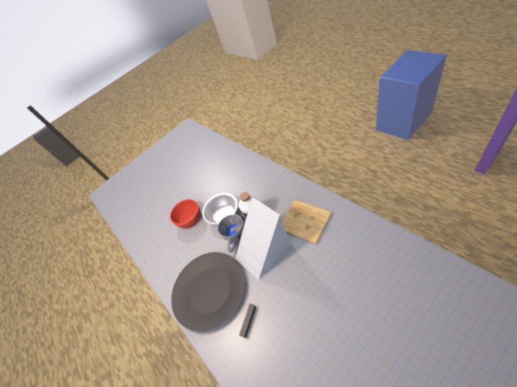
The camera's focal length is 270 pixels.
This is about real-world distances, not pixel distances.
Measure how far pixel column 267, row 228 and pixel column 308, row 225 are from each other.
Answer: 16.6 centimetres
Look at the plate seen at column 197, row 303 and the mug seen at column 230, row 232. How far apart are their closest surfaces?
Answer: 1.1 centimetres
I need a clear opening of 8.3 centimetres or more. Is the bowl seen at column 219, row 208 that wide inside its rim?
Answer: yes
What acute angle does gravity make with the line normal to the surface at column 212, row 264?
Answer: 18°
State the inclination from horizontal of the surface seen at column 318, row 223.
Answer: 1°
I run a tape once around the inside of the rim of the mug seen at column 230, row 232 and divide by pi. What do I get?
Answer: 8.1 centimetres
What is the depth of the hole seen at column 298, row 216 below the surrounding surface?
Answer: 0.5 centimetres
